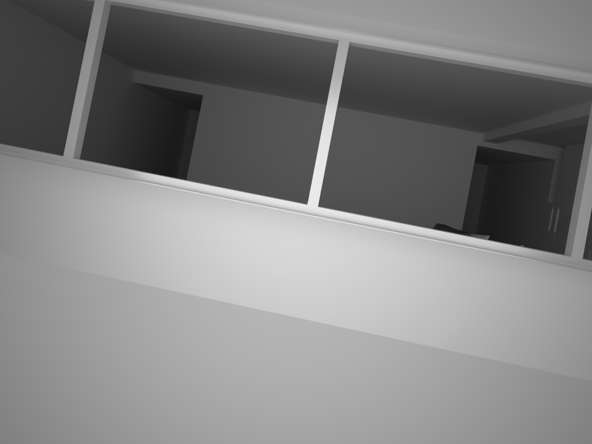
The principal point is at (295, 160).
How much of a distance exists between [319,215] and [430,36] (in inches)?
67.7

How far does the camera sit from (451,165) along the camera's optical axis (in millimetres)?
9348

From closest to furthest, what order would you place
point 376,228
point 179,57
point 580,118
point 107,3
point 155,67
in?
1. point 376,228
2. point 107,3
3. point 580,118
4. point 179,57
5. point 155,67

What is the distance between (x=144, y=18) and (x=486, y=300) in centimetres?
445

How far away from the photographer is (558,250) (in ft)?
27.7

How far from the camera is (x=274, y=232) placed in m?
4.16

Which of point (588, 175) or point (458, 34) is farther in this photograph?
point (458, 34)

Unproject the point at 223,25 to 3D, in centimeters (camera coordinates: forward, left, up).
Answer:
(527, 75, 140)

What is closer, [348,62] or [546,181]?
[348,62]

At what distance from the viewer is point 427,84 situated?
20.2ft

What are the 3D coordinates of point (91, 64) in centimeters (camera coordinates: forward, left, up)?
(400, 160, 76)

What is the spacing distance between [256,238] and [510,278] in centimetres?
204

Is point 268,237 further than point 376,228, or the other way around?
point 268,237

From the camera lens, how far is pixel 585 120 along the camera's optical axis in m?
5.79

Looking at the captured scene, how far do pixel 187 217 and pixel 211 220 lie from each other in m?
0.20

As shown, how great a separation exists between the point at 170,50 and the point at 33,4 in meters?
1.78

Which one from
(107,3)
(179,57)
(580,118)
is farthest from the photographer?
(179,57)

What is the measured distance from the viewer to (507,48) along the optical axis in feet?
13.4

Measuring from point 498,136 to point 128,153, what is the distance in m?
6.97

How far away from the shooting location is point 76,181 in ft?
14.1

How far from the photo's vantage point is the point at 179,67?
848cm

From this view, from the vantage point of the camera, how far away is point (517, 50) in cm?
408

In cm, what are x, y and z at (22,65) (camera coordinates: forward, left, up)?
(646, 347, 121)
